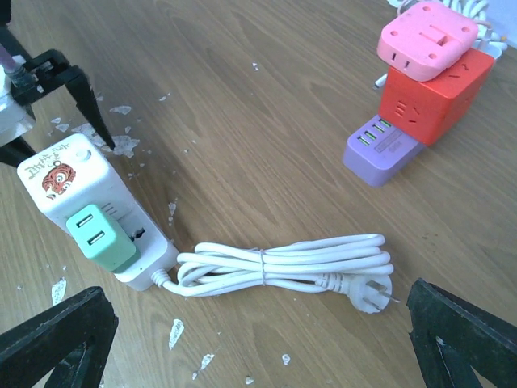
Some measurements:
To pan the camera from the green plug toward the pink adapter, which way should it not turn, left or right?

Left

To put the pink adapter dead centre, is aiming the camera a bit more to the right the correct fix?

Yes

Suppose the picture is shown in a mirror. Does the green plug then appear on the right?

Yes

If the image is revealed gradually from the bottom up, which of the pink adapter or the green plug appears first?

The green plug

